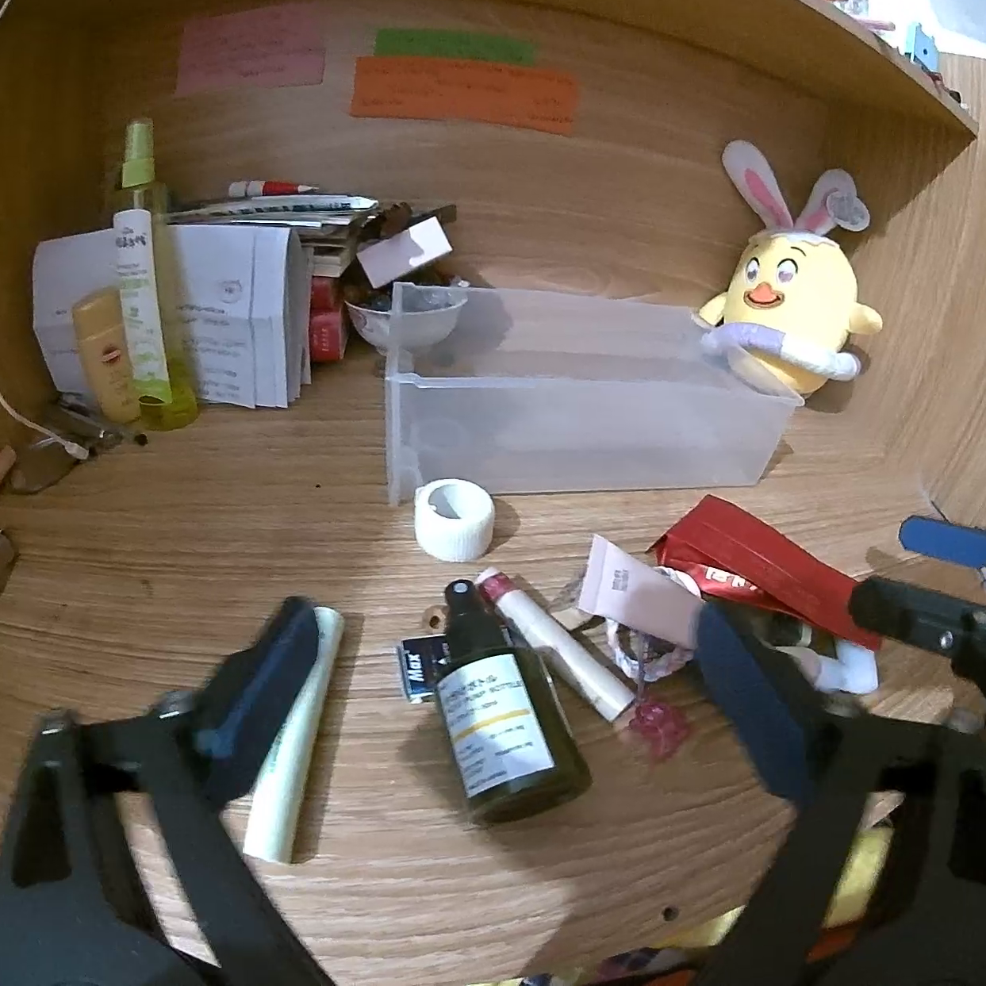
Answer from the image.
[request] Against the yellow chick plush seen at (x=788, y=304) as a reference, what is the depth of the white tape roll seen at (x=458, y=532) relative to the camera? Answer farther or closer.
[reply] closer
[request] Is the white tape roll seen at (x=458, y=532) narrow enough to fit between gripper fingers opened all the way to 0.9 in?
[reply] nope
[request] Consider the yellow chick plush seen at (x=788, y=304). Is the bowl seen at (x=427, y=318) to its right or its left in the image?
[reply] left
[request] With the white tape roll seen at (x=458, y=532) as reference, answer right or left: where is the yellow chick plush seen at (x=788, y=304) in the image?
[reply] right
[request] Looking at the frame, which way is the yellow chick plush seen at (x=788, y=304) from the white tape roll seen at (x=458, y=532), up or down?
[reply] up
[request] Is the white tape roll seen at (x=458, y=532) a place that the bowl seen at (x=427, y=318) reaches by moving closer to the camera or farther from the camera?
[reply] closer
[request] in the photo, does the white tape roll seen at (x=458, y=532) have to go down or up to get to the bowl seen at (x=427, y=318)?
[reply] up
